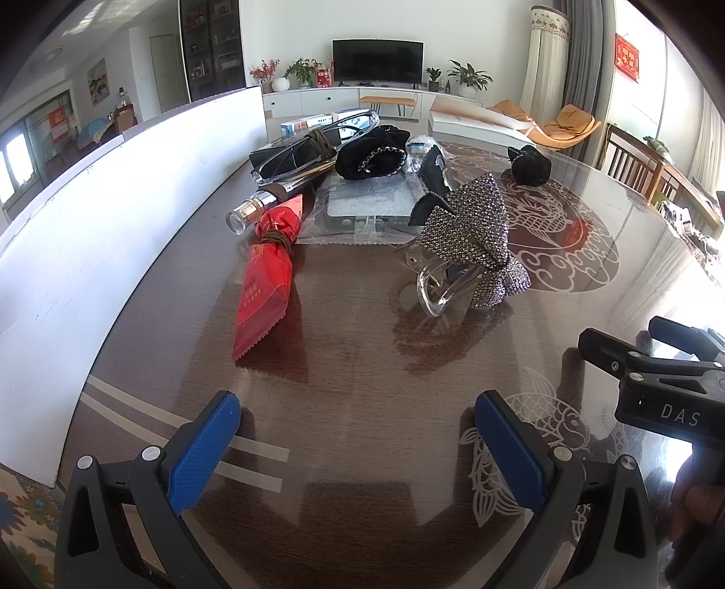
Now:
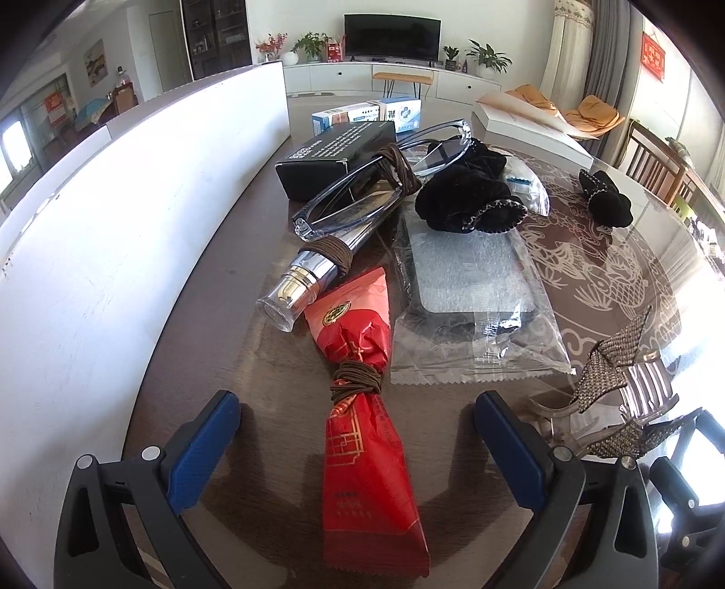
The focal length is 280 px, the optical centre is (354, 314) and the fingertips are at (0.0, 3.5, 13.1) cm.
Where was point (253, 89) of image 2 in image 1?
[237, 107]
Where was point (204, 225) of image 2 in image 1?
[200, 190]
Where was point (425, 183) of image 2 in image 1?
[338, 151]
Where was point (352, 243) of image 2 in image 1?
[289, 188]
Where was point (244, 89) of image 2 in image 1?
[230, 106]
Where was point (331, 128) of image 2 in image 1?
[293, 132]
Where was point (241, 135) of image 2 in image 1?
[226, 139]
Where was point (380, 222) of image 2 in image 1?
[312, 178]
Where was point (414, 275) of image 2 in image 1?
[327, 202]
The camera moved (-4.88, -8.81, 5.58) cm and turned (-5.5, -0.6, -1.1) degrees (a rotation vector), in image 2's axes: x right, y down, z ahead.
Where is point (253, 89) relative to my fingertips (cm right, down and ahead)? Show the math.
In image 1: (237, 107)
Lens distortion: too large to triangulate
Depth ≈ 17.5 cm
Right of the camera ≈ -8.9 cm
Down from the camera ≈ -19.9 cm
Offset = (right, down, depth) - fingertips = (-8.9, -19.9, 17.5) - (0.0, 3.5, 13.1) = (-8.9, -23.4, 4.4) cm
If I closed now, would that point be between the fingertips? no
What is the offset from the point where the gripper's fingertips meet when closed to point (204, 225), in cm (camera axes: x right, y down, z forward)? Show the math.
In image 1: (200, 190)
Lens distortion: too large to triangulate
Depth ≈ 16.6 cm
Right of the camera ≈ -10.4 cm
Down from the camera ≈ -6.1 cm
Offset = (right, down, depth) - fingertips = (-10.4, -6.1, 16.6) - (0.0, 3.5, 13.1) = (-10.4, -9.6, 3.5) cm
If I closed now, would that point be between the fingertips? no
